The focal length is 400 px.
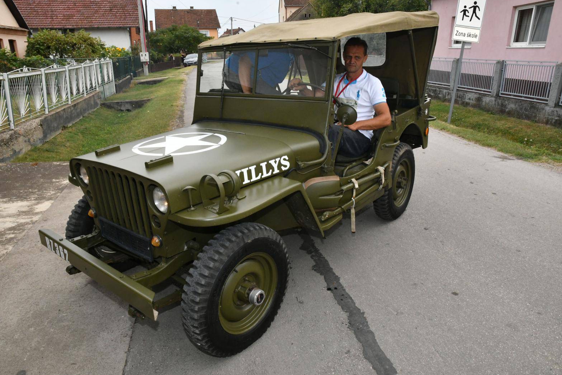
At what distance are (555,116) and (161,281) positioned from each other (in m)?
9.62

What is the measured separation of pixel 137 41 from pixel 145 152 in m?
35.6

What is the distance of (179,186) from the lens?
2352 millimetres

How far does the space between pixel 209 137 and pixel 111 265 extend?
1279 millimetres

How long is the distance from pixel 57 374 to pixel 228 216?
144 cm

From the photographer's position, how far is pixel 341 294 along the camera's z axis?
323 centimetres

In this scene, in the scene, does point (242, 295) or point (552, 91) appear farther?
point (552, 91)

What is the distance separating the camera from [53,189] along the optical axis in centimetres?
553

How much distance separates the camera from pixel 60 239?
273 centimetres

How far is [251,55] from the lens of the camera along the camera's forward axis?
3.42m

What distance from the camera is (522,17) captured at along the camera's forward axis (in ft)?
39.2

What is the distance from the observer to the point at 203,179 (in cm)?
236

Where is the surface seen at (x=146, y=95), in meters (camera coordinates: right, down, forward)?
(-5.21, -3.57, 15.55)

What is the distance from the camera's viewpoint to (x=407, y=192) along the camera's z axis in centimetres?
475

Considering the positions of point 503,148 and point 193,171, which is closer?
point 193,171

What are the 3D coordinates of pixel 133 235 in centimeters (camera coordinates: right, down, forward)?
(-97, 32, 265)

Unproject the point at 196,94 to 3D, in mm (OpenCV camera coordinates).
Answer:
(-839, -915, 3965)

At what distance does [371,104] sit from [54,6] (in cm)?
3392

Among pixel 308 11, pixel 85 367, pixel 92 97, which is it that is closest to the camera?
pixel 85 367

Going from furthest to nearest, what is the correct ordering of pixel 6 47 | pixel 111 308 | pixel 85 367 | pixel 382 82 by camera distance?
pixel 6 47 > pixel 382 82 > pixel 111 308 > pixel 85 367

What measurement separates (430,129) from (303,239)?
6.77m

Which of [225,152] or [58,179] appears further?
[58,179]

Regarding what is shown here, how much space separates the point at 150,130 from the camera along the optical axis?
29.4 ft
